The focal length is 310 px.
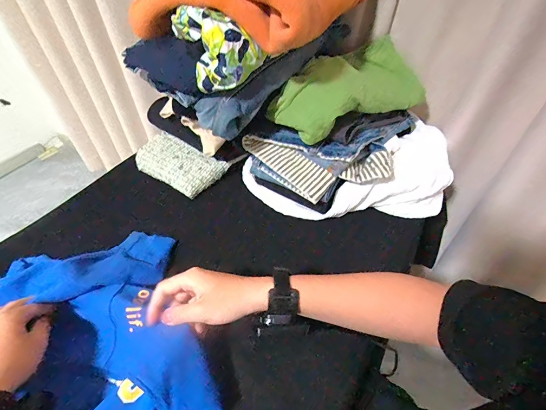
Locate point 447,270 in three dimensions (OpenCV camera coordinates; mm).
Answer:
(479, 180, 839)

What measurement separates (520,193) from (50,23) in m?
1.295

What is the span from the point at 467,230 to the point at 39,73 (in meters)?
1.479

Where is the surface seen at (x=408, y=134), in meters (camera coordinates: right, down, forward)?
(0.285, -0.147, 0.643)

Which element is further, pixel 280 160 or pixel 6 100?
pixel 6 100

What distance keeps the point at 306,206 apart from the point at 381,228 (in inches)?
6.45

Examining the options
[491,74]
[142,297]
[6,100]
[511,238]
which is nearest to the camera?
[142,297]

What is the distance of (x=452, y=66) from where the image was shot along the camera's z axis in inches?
21.75

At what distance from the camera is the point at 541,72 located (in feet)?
1.464

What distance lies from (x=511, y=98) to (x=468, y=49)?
123 millimetres

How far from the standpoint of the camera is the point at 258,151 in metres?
0.557

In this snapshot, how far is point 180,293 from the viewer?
0.389m

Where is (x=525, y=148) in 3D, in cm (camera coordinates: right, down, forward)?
(48.5, -10.8, 58.7)

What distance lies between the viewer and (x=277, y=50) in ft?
1.317

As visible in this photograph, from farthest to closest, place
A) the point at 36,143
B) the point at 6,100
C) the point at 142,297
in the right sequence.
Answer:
the point at 36,143, the point at 6,100, the point at 142,297

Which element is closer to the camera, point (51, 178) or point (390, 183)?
point (390, 183)

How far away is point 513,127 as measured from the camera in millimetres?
564

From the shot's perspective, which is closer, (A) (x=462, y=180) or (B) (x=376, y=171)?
(B) (x=376, y=171)

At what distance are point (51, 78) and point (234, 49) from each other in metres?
1.057

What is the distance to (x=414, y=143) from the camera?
636 millimetres

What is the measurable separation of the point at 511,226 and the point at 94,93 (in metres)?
1.287

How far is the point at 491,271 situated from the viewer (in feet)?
2.513

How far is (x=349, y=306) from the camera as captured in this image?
379mm
